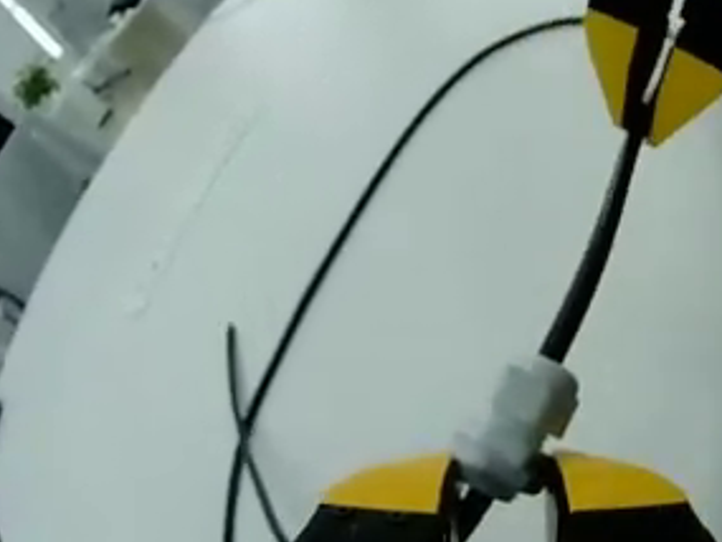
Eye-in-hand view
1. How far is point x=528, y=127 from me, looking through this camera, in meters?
Maybe 0.330 m.
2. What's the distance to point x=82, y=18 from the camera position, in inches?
Somewhere near 147.7 in.
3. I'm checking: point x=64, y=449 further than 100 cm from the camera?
no
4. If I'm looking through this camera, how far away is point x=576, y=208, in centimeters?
It's 27.7 cm away.
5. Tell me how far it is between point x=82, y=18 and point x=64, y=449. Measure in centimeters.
Estimated: 441.2 cm.
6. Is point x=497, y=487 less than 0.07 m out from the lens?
no
